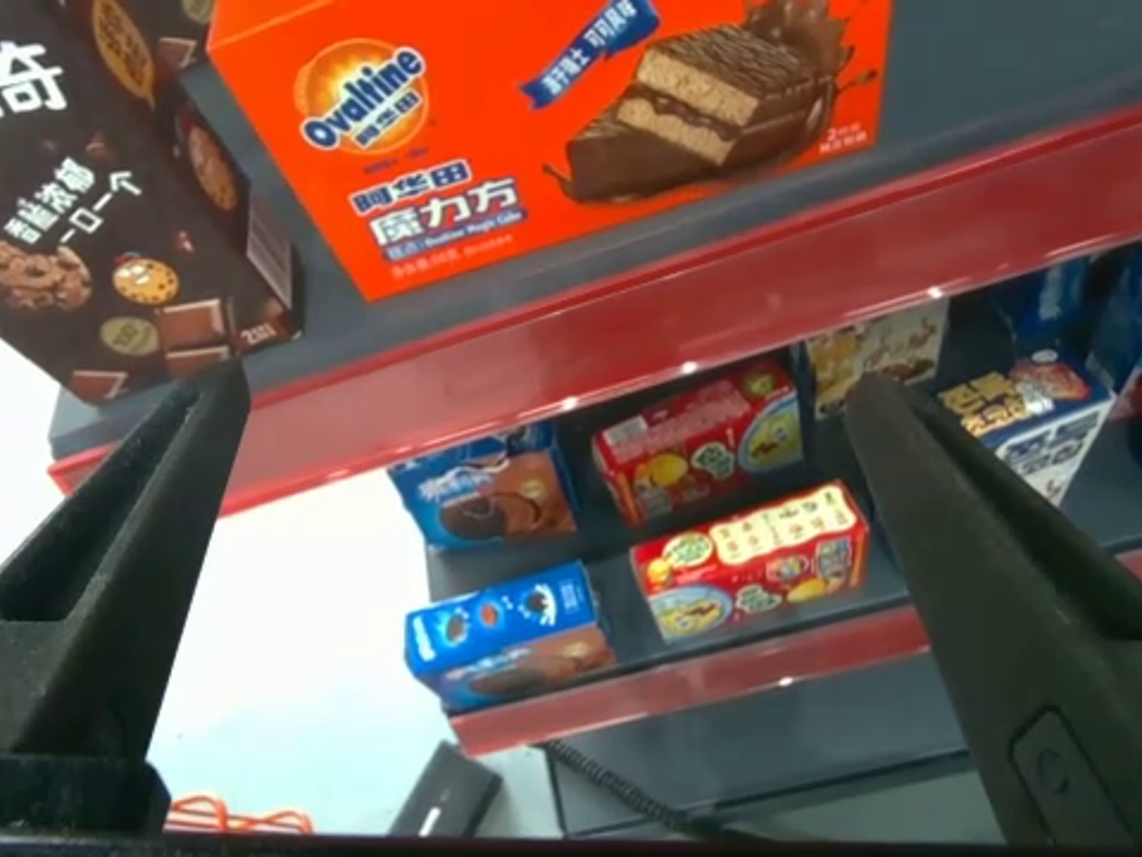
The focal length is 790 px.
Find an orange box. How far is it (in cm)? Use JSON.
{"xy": [477, 132], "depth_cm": 20.2}
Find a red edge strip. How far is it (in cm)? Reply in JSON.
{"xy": [1081, 189], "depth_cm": 20.7}
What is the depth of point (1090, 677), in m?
0.07
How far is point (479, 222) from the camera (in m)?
0.23
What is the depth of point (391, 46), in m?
0.18
